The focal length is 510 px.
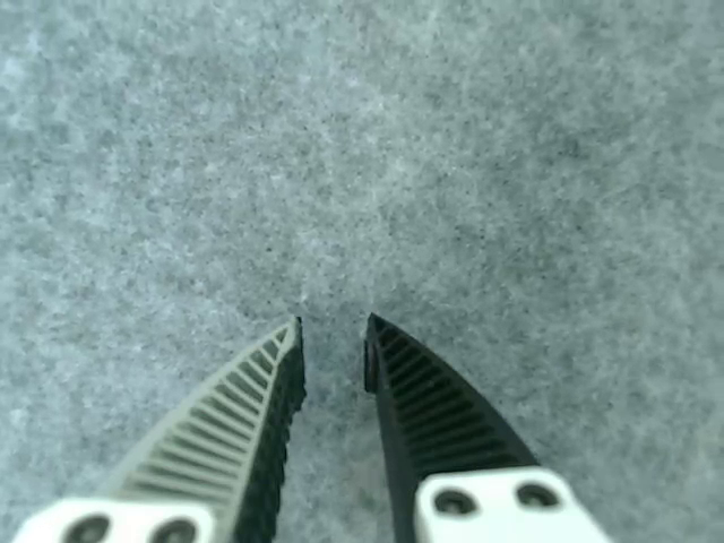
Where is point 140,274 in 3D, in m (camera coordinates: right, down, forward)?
(-0.053, 0.000, 0.122)

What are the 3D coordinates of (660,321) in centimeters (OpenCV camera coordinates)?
(8.0, 1.3, 13.7)

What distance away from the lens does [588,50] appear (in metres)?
0.129

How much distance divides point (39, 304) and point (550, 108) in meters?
0.133

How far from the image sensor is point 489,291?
0.131 meters

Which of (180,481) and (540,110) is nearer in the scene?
(180,481)

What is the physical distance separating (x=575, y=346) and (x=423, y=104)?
0.243 feet

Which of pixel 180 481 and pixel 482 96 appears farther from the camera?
pixel 482 96

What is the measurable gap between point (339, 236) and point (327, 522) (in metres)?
0.074

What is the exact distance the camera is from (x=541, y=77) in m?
0.128

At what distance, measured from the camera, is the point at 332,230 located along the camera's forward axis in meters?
0.125

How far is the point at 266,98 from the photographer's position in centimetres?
12.1

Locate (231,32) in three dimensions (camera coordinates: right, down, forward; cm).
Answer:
(-3.0, -5.6, 11.9)

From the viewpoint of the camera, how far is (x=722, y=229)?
13.6cm

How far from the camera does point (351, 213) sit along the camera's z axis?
0.412 feet

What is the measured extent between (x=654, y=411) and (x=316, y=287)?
9.8 cm

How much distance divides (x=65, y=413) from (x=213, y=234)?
5.6cm

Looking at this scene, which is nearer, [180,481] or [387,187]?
[180,481]

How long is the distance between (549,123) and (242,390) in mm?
98

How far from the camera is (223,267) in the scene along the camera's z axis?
0.405 ft

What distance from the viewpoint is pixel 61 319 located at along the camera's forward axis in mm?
121
